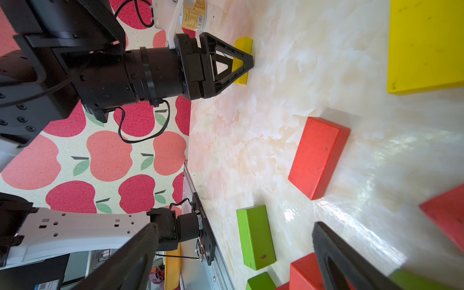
Where does the red block at <324, 137> sit, left or right, with respect to the gripper? Right
The yellow block at <416, 18> within 7 cm of the fingers' ends? No
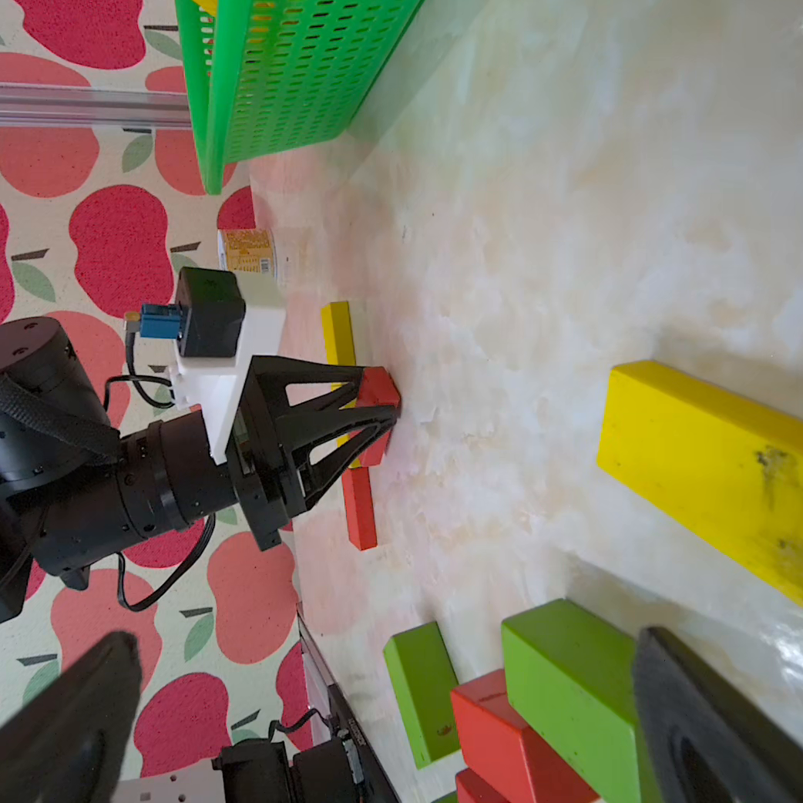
Where does the green block at <414, 653> sit, left or right, with respect to the gripper? Right
The red block at <507, 753> within 23 cm of the fingers' ends? Yes
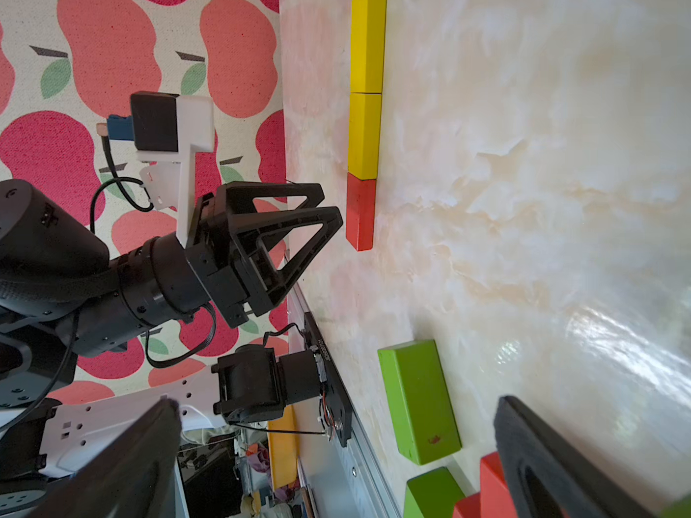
Where does the yellow block at <368, 8> sit, left or right, with respect to the gripper? Right
The red block at <362, 189> within 10 cm of the fingers' ends? No
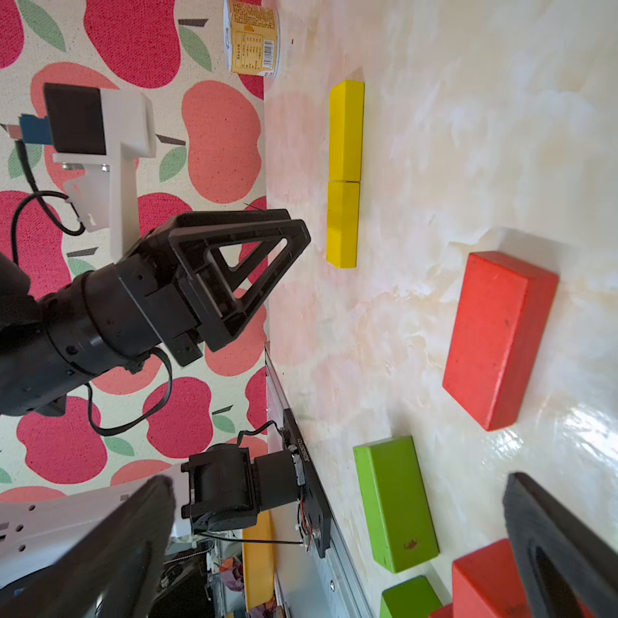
Where does the green block at <392, 487> sit, left or right, with respect to the gripper? Right
The red block at <509, 290> within 10 cm of the fingers' ends? Yes
